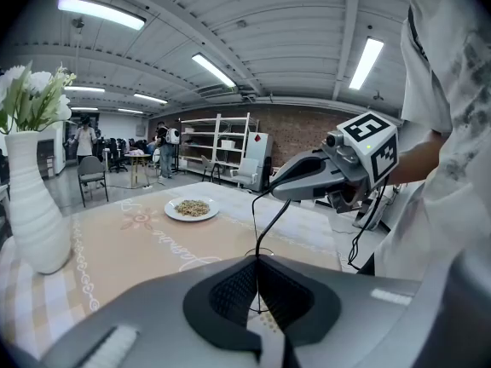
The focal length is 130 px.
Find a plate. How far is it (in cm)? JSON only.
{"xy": [213, 207], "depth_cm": 37.4}
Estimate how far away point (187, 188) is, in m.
0.508
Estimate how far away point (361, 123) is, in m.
0.140
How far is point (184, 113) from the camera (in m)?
4.545
